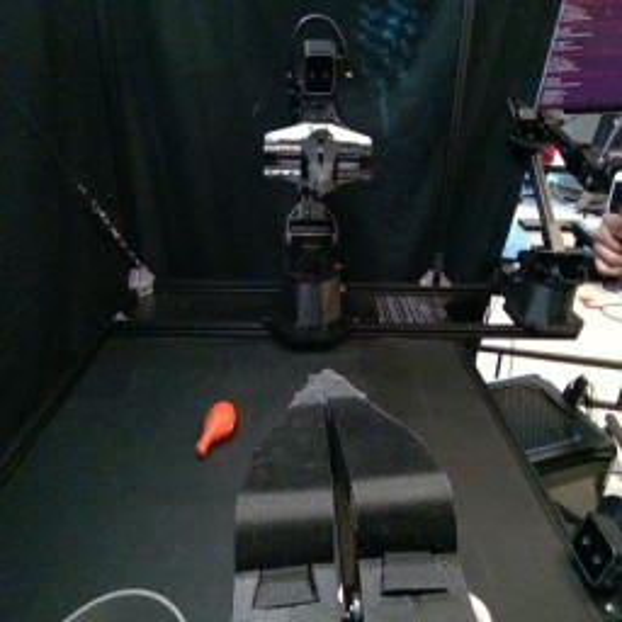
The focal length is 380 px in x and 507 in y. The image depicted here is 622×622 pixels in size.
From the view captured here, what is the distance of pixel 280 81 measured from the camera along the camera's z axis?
0.901 metres

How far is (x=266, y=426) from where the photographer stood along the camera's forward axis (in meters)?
0.601
